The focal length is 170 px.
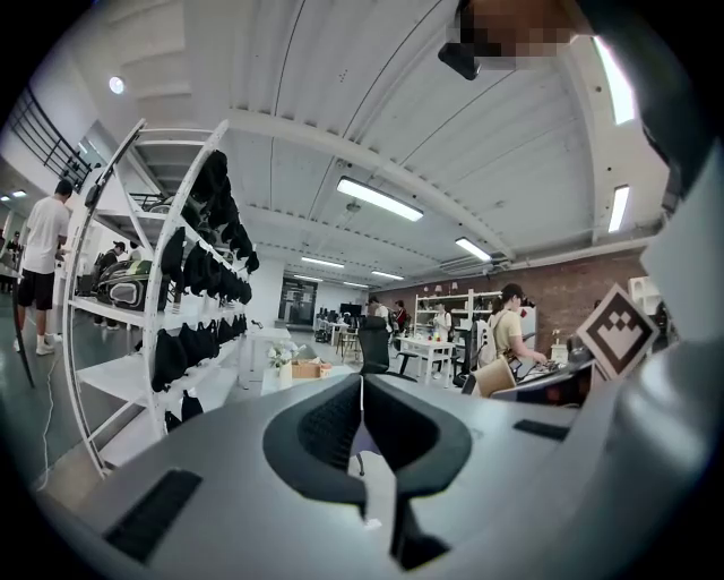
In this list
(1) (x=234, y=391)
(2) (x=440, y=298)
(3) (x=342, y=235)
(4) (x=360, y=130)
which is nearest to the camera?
(4) (x=360, y=130)

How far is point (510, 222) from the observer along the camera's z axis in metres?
2.430

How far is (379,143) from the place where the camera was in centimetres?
151.6

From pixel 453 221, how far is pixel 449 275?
230.4 centimetres

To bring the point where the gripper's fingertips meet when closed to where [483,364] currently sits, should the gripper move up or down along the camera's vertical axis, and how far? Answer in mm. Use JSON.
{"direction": "down", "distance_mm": 540}

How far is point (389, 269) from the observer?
512.3 centimetres

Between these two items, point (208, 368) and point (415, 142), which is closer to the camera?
point (208, 368)

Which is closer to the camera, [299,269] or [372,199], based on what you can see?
[372,199]

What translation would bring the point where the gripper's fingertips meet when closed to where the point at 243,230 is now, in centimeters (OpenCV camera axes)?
(-107.3, -59.4, 122.7)

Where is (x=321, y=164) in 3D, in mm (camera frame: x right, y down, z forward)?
(-496, -1596, 1871)

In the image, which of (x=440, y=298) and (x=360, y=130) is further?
(x=440, y=298)

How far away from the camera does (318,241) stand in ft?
14.204

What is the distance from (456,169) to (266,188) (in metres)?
2.768

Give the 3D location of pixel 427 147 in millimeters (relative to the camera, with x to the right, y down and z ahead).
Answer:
(723, -1550, 1480)

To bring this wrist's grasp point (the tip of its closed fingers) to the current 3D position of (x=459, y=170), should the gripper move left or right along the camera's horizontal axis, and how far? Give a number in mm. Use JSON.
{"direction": "right", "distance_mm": 1216}

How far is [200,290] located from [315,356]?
4.278 feet

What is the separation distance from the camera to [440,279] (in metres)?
4.829

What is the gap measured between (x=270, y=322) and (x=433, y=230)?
16.758ft

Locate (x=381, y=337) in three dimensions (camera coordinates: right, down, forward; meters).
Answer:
(0.271, 0.608, 2.142)

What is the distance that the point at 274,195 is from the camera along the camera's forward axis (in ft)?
8.183

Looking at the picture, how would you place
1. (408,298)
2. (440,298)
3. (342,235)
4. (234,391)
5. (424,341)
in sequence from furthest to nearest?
(408,298)
(440,298)
(342,235)
(424,341)
(234,391)

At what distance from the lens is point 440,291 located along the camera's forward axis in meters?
4.759

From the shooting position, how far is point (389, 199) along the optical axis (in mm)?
1940

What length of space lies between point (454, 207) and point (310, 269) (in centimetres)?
424.9

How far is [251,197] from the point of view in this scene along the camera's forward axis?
8.271 feet

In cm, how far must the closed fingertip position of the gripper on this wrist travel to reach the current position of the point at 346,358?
439.8

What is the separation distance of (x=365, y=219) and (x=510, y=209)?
8.367 feet
